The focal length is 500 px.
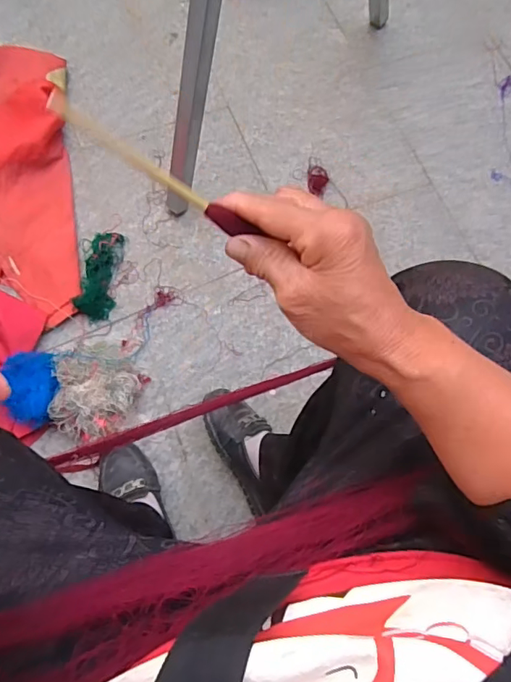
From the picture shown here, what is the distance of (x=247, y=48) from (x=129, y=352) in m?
0.70

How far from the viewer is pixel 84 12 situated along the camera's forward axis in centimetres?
107.7

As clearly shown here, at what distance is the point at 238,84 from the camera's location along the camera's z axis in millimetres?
1012

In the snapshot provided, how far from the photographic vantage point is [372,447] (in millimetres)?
376

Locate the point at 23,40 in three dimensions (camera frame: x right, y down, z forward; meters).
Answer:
(-0.484, -0.628, 1.038)

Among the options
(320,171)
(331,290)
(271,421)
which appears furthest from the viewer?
(320,171)

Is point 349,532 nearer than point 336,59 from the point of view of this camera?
Yes

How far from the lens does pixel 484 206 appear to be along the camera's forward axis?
0.95 m

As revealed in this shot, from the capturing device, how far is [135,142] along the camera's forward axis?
96.5cm

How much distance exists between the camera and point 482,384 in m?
0.26

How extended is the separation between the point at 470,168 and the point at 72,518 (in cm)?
94.5

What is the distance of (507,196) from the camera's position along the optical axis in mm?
958

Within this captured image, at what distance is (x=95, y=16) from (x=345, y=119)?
594 millimetres

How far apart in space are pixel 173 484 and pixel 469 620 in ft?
2.01

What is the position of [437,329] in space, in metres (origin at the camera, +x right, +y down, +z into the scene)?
(0.102, -0.006, 0.278)

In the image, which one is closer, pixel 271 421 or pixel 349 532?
pixel 349 532

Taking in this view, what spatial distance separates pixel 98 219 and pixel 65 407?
0.37 m

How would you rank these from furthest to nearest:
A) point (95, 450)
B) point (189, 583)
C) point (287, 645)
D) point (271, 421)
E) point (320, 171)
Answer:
1. point (320, 171)
2. point (271, 421)
3. point (95, 450)
4. point (189, 583)
5. point (287, 645)

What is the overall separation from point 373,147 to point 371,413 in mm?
742

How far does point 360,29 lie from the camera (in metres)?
1.06

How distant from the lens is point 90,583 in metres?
0.33

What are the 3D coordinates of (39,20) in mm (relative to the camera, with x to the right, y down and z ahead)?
(-460, -682, 1058)

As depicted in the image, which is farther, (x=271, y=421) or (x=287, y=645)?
(x=271, y=421)
